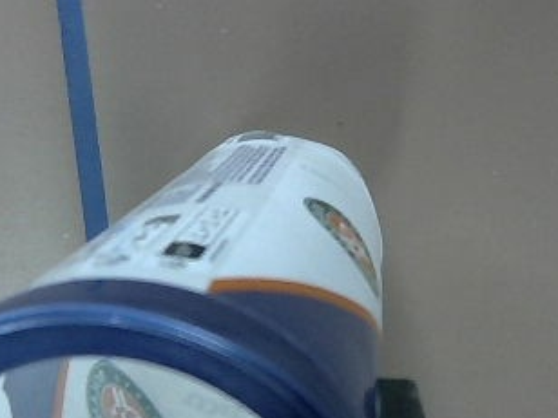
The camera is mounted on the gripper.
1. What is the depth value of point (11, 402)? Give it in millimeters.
Roughly 172 millimeters.
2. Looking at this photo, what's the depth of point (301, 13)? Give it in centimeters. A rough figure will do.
35 centimeters.
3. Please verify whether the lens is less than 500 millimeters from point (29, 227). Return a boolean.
True
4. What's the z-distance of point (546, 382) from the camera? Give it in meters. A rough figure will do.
The depth is 0.37 meters.
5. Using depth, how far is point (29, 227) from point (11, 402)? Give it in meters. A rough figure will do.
About 0.19 meters.
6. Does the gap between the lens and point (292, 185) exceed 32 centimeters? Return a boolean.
False
